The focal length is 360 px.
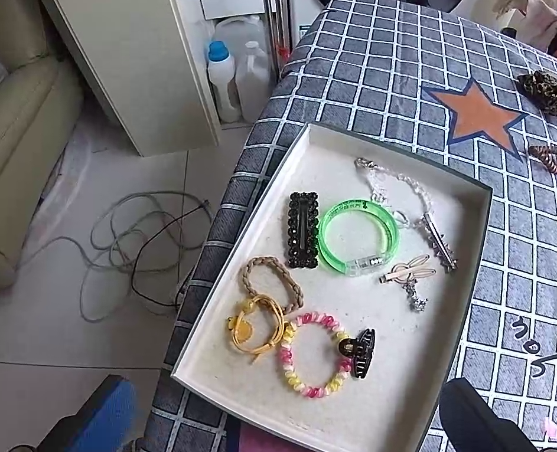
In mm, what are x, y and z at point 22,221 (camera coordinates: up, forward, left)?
(37, 836, 713)

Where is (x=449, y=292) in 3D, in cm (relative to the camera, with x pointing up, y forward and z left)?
(-6.0, 31.5, -16.3)

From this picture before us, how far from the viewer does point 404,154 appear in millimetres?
358

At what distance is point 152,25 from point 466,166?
2.379 ft

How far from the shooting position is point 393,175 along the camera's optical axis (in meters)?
0.38

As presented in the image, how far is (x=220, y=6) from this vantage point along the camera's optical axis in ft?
3.20

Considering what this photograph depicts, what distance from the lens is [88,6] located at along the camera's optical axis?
63.0 centimetres

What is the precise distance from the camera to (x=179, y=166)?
1112 mm

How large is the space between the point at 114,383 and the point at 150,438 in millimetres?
243

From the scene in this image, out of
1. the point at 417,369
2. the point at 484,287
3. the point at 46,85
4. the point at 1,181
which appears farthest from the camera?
the point at 46,85

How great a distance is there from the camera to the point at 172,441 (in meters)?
0.27

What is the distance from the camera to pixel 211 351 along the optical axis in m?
0.31

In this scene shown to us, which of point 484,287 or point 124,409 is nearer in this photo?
point 124,409

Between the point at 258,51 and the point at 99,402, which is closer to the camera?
the point at 99,402

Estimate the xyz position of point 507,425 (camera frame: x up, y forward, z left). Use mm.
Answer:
(-49, 70, -59)

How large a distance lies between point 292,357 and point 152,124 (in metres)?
0.92

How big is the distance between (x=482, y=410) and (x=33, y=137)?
3.499 feet

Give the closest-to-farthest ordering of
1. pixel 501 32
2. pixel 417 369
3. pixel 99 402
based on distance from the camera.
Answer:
pixel 99 402 → pixel 417 369 → pixel 501 32

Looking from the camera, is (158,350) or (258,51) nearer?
(158,350)

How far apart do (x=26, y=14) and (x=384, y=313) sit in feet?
3.67

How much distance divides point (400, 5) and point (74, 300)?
1.09 m

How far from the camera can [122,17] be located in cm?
68.0

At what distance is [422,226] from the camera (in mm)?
342
